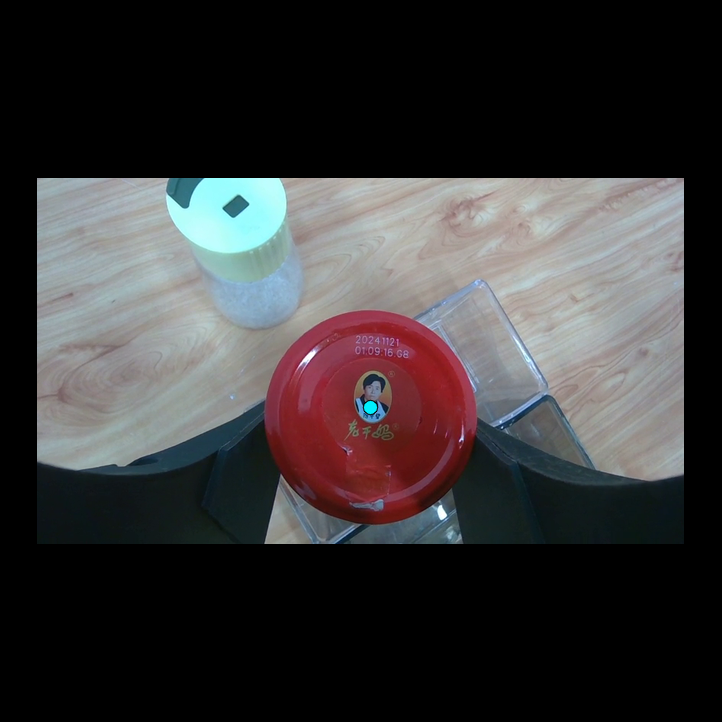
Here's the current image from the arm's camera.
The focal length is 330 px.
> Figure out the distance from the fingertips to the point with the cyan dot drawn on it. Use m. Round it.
0.05
